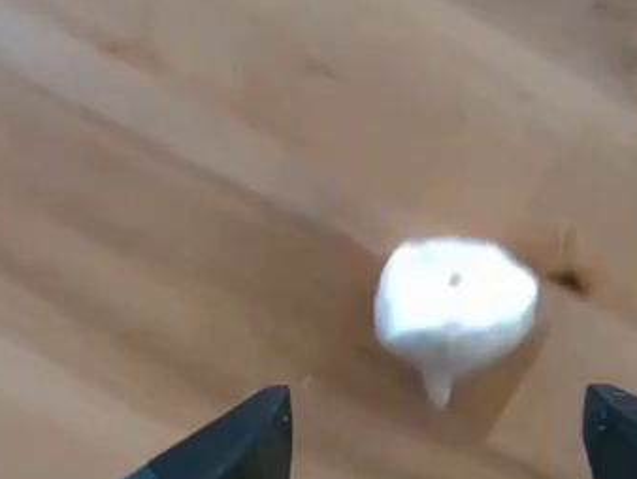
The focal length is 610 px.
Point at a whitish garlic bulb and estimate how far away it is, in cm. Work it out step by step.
Location: (458, 293)
Edge pixels: (393, 352), (507, 253)
Span in the image = sqrt((507 - 393)^2 + (352 - 253)^2) = 151 px
True span: about 3.3 cm
Distance = focal length * true span / span in the image = 610 * 3.3 / 151 = 13.3 cm
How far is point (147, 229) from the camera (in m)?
0.148
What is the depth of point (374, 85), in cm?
14.2
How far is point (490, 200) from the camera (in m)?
0.147
